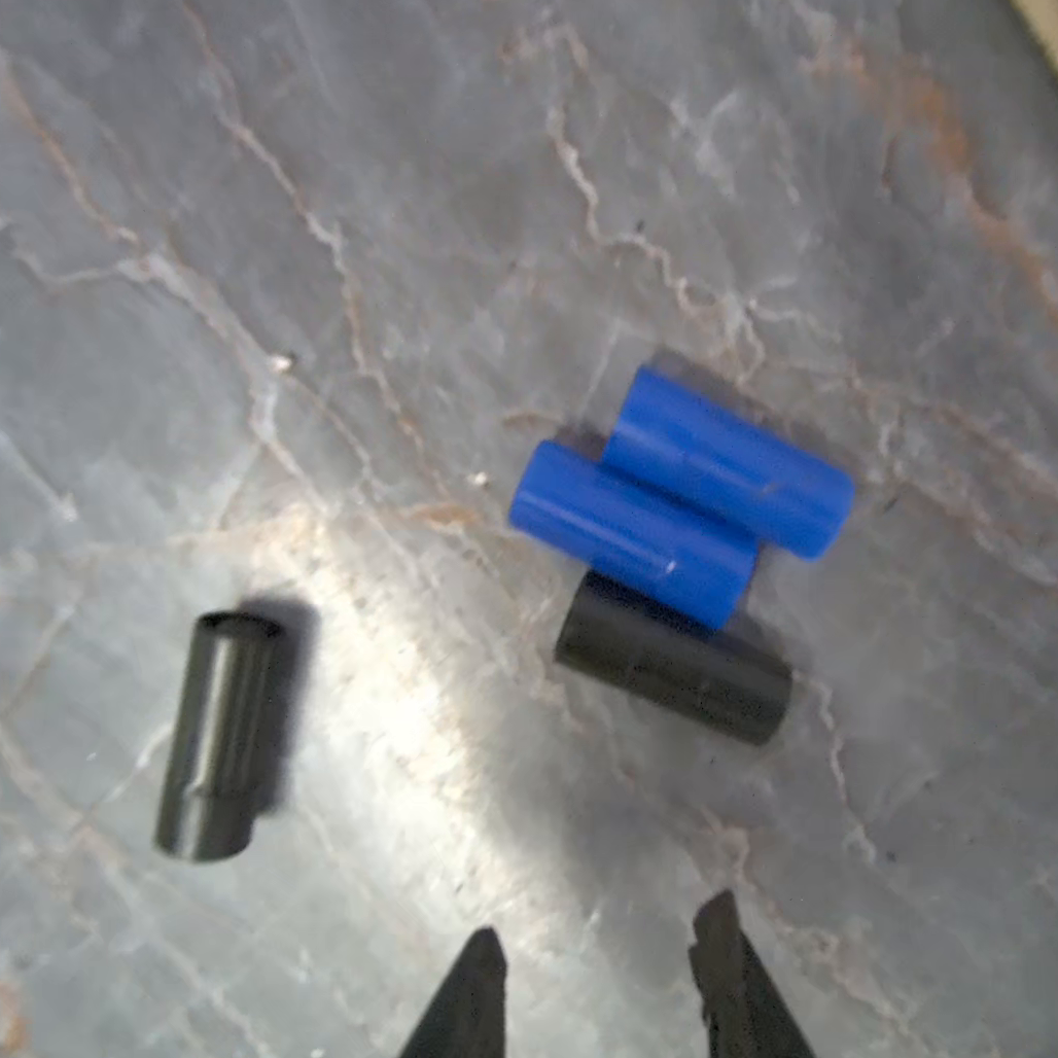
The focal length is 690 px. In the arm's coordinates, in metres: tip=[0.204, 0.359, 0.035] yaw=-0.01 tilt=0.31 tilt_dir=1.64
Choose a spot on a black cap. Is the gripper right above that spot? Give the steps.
Black cap: at (707, 675)
Where the gripper would land: (602, 869)
Offset right in the image ≈ 0.016 m
Offset up in the image ≈ 0.034 m
Image right, in the arm's axes = (cos(yaw), sin(yaw)) = (cos(-0.01), sin(-0.01)) = (1.000, -0.010)
Image up, in the arm's axes = (-sin(yaw), cos(yaw)) = (0.010, 1.000)
Move = offset right × image right + offset up × image up = 0.016 × (1.000, -0.010) + 0.034 × (0.010, 1.000) = (0.016, 0.034) m
Goal = tip + move = (0.204, 0.359) + (0.016, 0.034) = (0.220, 0.393) m
Distance to move = √(0.016² + 0.034²) = 0.038 m
Lined up (within 0.02 m)? 0.038 ≥ 0.02, so no
